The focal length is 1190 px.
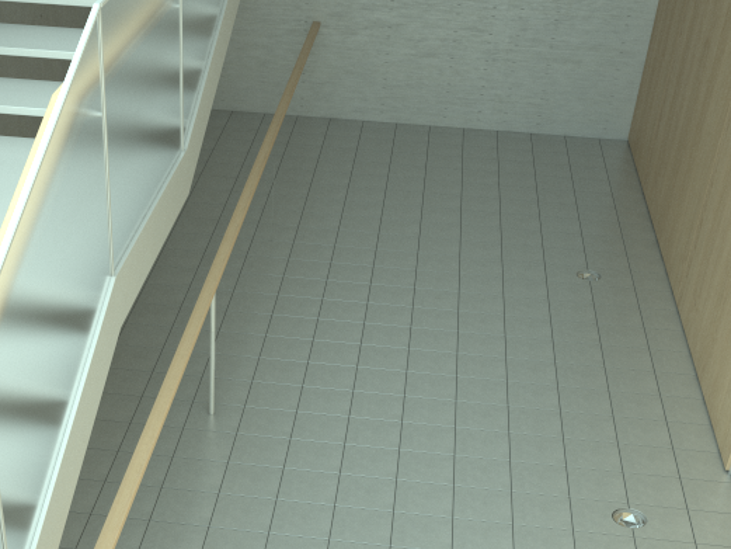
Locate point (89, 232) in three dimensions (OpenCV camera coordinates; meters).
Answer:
(-1.03, -0.16, 4.60)

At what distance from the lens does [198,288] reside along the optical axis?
888 cm

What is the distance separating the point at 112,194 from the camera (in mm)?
4949

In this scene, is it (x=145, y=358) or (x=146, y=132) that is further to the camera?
(x=145, y=358)

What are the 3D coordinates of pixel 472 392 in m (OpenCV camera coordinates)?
(0.68, 0.74, 7.76)

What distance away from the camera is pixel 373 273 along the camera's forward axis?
9.33 metres

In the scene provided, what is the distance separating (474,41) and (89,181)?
812 centimetres

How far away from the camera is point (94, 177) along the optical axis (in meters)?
4.64

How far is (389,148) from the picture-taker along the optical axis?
11.9m

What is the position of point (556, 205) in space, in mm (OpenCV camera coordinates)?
(1590, -517, 10825)

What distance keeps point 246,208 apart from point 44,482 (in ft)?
13.1

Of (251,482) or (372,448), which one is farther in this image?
(372,448)

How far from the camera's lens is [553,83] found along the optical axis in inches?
486

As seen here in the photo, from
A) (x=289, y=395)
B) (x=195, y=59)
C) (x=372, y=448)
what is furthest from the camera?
(x=289, y=395)

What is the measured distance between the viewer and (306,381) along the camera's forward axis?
7736 millimetres

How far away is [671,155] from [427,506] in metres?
4.72

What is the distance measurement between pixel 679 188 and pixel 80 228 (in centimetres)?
625

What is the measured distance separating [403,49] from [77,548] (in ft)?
24.4

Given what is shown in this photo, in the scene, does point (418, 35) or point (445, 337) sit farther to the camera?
point (418, 35)

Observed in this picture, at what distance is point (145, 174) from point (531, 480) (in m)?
2.82

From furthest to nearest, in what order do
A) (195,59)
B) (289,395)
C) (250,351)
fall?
(250,351), (289,395), (195,59)

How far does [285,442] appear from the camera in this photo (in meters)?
7.04

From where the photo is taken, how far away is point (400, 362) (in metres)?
8.05
